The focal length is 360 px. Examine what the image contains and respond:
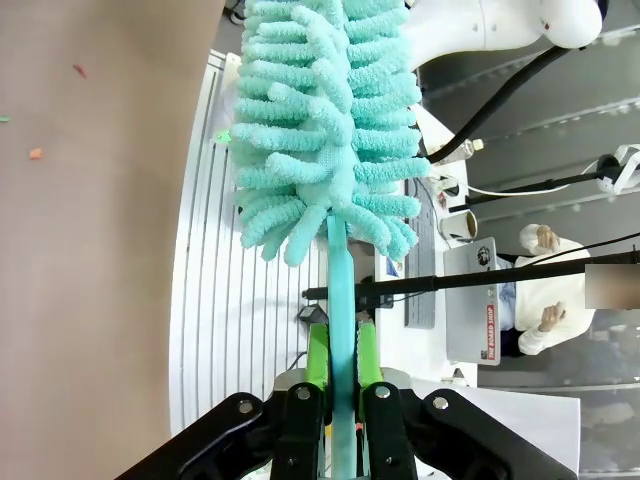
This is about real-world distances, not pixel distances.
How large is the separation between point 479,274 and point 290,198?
1.234 ft

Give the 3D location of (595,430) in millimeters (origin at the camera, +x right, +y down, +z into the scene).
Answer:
(1725, 1160, 1579)

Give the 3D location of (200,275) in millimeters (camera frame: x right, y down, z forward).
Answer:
(-224, 56, 654)

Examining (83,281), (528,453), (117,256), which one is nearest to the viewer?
(528,453)

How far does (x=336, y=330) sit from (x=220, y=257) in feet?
1.942

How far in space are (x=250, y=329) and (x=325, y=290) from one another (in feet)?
0.582

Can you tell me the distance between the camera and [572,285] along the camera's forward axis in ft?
4.374

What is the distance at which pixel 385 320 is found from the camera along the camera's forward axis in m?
0.838

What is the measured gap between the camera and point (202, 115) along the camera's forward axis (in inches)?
27.69

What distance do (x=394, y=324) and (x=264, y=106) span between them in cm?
79.0

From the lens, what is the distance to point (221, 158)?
72.3 centimetres

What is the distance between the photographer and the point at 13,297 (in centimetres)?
31.5

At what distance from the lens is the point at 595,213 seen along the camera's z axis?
179.7cm

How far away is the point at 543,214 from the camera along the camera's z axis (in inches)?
81.37

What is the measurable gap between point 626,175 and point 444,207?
0.624 m

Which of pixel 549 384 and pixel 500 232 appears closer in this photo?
pixel 549 384

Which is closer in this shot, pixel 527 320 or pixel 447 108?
pixel 527 320

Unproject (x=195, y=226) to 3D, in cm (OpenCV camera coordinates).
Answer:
(-23.7, -3.6, 66.1)

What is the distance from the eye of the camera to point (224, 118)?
73.4 cm

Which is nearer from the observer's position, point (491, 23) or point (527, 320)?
point (491, 23)

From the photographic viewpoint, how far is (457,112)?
2588 millimetres

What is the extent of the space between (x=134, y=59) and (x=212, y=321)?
48.2cm

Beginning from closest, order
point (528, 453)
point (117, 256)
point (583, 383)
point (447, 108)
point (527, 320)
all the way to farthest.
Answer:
point (528, 453)
point (117, 256)
point (527, 320)
point (583, 383)
point (447, 108)
